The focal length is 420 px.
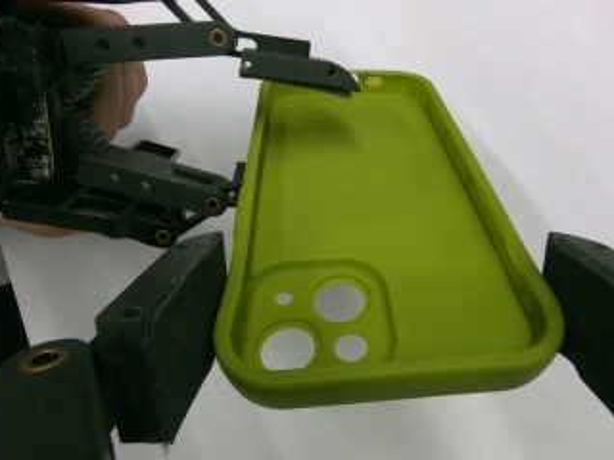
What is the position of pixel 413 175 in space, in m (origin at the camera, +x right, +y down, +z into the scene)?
(0.037, -0.019, 0.141)

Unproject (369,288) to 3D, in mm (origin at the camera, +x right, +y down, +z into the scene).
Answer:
(14, 13, 94)

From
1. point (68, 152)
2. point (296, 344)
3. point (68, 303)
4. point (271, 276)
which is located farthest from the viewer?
point (68, 303)

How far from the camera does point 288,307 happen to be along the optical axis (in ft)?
0.301

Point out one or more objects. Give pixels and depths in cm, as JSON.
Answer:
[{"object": "green phone case", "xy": [392, 252], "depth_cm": 10.3}]

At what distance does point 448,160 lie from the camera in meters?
0.151

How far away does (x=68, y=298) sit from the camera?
23.6 centimetres

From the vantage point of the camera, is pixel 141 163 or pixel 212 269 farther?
pixel 141 163

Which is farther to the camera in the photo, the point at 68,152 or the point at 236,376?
the point at 68,152

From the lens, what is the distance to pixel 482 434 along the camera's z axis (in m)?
0.191

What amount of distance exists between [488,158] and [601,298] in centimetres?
19.4

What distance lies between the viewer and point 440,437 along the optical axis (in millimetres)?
192

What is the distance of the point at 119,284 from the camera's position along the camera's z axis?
23.6 cm

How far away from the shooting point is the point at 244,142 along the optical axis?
266 mm

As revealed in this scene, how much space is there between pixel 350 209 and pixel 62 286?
0.626 ft

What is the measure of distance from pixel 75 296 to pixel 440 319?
213 millimetres

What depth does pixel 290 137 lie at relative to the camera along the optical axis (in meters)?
0.165

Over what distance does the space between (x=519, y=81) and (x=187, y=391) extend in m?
0.283
